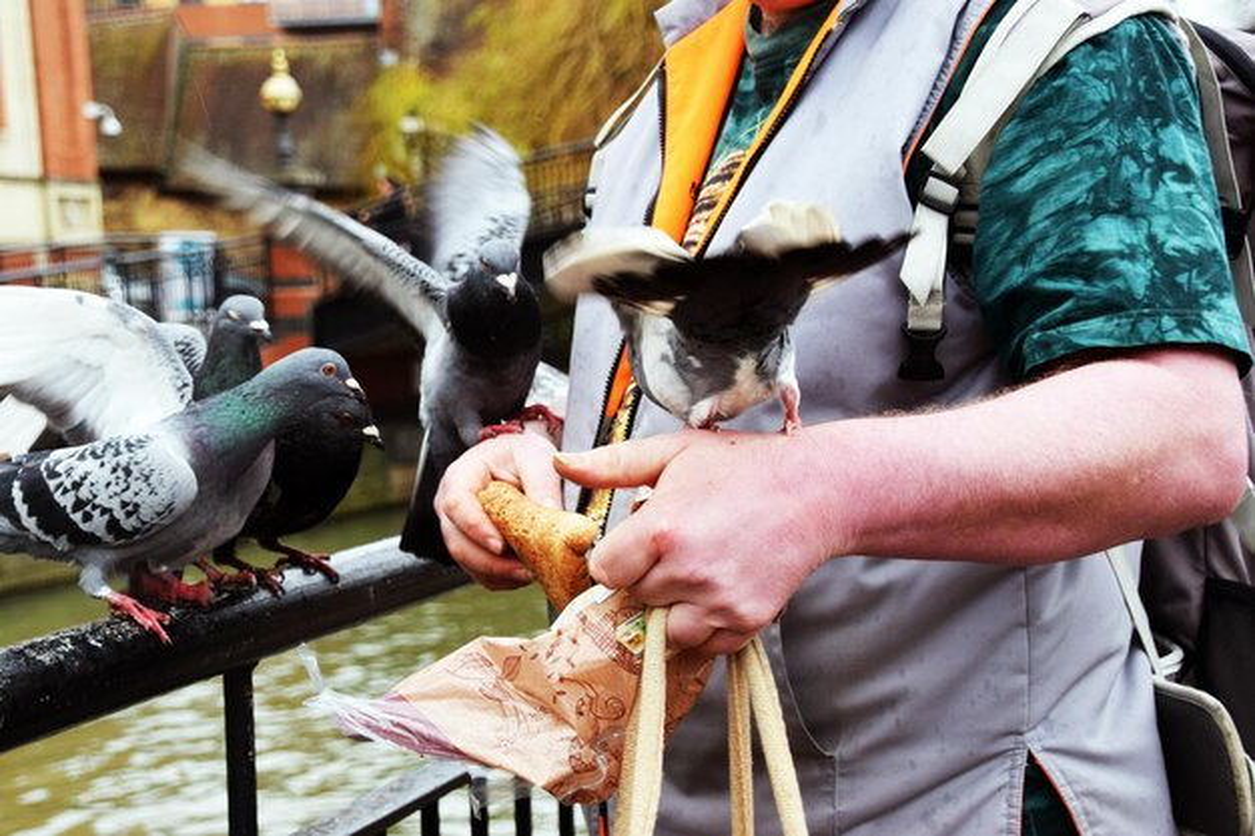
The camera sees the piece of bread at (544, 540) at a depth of one hundred thirty-seven centimetres.
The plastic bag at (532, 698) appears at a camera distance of one hundred thirty-one centimetres.
